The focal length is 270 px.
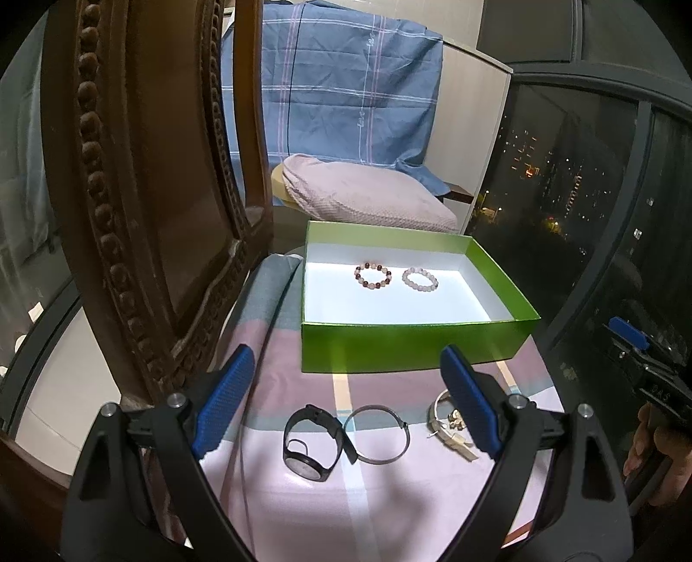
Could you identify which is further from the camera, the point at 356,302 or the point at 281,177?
the point at 281,177

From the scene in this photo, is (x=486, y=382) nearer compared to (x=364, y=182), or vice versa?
(x=486, y=382)

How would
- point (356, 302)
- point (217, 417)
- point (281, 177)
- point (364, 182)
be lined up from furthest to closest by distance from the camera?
1. point (364, 182)
2. point (281, 177)
3. point (356, 302)
4. point (217, 417)

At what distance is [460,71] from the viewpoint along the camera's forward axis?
0.81 metres

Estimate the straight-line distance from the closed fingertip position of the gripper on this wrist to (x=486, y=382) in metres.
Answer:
0.07

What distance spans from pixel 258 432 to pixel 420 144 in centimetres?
110.6

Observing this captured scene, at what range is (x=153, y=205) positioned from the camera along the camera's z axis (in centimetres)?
11.8

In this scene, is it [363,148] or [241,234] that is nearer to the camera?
[241,234]

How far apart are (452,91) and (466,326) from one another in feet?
3.63

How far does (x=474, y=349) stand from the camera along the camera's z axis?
263 millimetres

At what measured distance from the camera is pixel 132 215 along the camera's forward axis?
0.10m

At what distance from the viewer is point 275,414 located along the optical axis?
208mm

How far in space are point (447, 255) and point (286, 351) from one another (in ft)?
1.01

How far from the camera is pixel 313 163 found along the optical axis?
2.109 ft

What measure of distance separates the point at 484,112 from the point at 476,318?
1.08 metres

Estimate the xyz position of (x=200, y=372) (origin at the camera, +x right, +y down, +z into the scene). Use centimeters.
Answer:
(-10.3, 6.9, 15.9)

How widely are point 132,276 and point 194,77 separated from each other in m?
0.15

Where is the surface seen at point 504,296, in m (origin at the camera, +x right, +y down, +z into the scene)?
(0.221, 0.030, 0.322)

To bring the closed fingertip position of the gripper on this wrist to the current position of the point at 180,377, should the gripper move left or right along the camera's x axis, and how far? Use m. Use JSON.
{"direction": "left", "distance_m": 0.102}

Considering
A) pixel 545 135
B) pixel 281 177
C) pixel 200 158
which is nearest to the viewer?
pixel 200 158

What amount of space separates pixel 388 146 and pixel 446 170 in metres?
0.32

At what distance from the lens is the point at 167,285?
0.13 metres

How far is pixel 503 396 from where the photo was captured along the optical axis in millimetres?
72

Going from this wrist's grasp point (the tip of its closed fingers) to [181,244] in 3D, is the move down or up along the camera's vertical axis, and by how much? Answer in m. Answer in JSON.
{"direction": "up", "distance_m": 0.055}

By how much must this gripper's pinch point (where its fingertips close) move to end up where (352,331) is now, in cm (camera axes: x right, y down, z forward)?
(0.6, 1.3, 9.0)

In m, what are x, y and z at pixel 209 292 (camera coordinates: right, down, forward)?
(-0.104, 0.013, 0.185)

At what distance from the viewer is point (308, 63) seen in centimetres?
76.4
